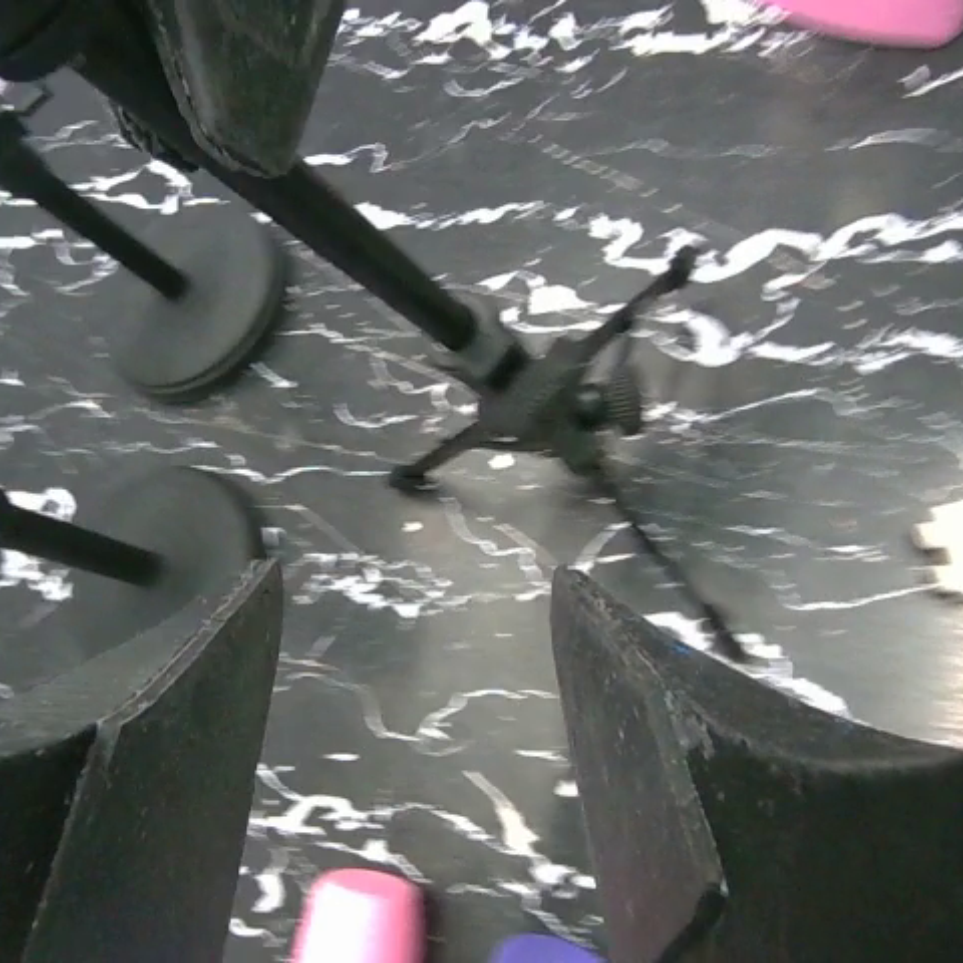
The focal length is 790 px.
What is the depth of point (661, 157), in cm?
36.5
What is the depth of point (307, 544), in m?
0.367
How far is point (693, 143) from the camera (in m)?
0.361
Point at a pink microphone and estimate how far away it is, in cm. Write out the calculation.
Position in the image: (366, 913)
Opposite edges: (303, 915), (424, 915)
Span in the image = 424 - 303 = 121 px
Physical span ≈ 4.3 cm
Distance from the camera = focal length × physical span / span in the image = 790 × 4.3 / 121 = 28.1 cm
